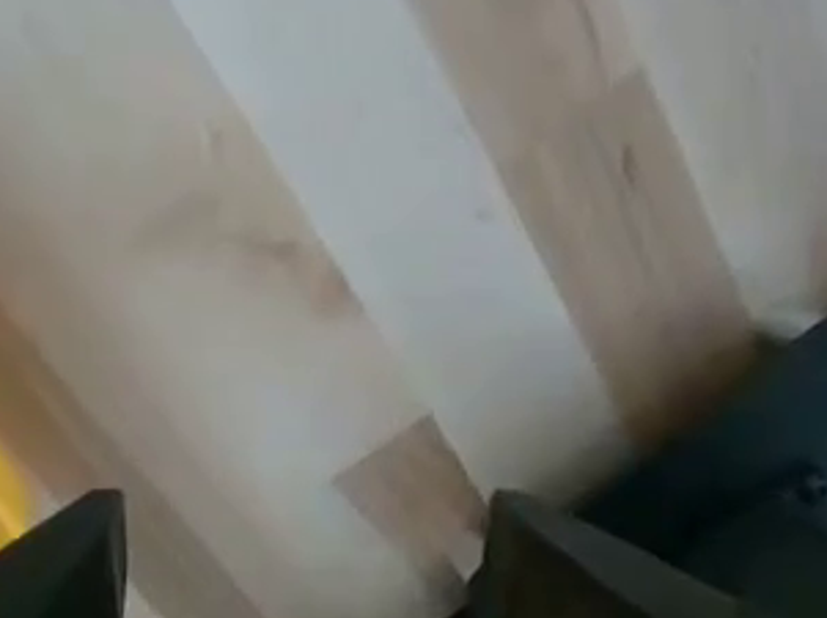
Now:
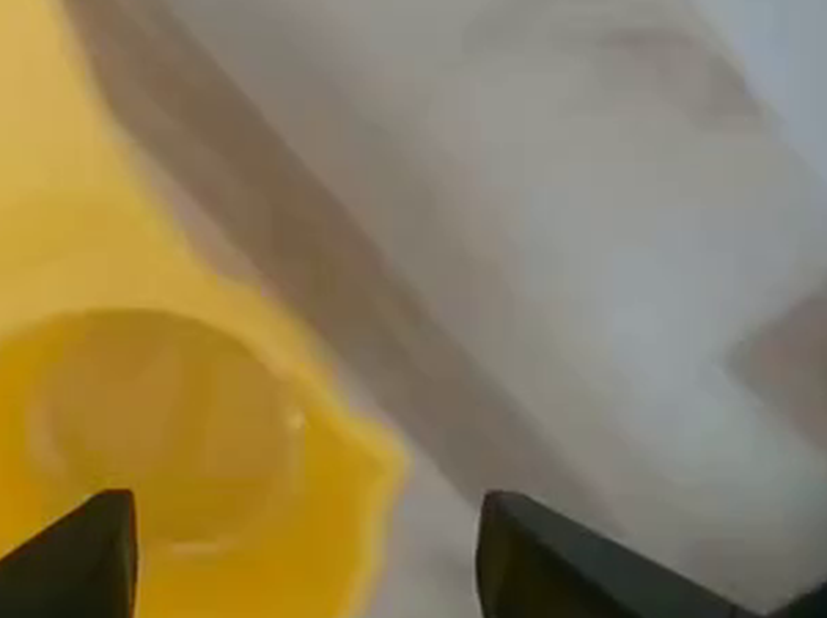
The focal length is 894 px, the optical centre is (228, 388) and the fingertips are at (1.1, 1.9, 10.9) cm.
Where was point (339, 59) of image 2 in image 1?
[50, 241]
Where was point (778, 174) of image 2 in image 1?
[371, 351]
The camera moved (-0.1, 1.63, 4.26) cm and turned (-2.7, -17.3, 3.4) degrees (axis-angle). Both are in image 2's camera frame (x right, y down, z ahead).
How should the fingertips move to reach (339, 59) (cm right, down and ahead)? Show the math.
In image 1: (50, 241)
Lens distortion: small
Without the rotation = (50, 241) rotated by (2.7, 17.3, -3.4) degrees = (313, 202)
Shift in y = 202 - 59 = 143 px
Pixels from centre = 202 - 388 = -186 px
Depth = (focal length * move down - pixels from centre * move ahead) / shift = (894 * 1.63 - (-186) * 4.26) / 143 = (1457.22 - (-792.36)) / 143 = 2249.58 / 143 = 15.7 cm
Right of the camera = (x - centre x) * depth / focal length = (339 - 228) * 15.7 / 894 = 1.9 cm
Down from the camera = (y - centre y) * depth / focal length = (59 - 388) * 15.7 / 894 = -5.8 cm
Offset = (right, down, depth) - fingertips = (1.9, -5.8, 15.7) - (1.1, 1.9, 10.9) = (0.8, -7.7, 4.8) cm
Between the fingers? no
